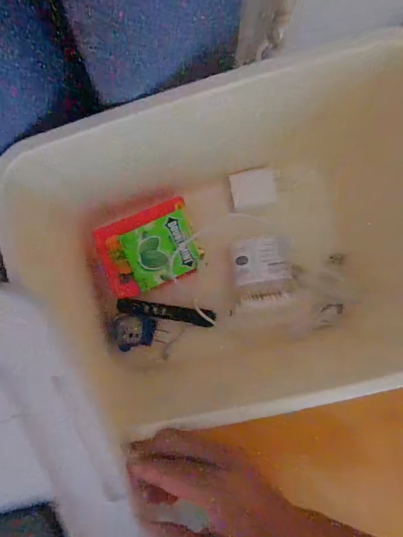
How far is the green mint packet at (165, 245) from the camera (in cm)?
36.0
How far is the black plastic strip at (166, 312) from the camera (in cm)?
39.5
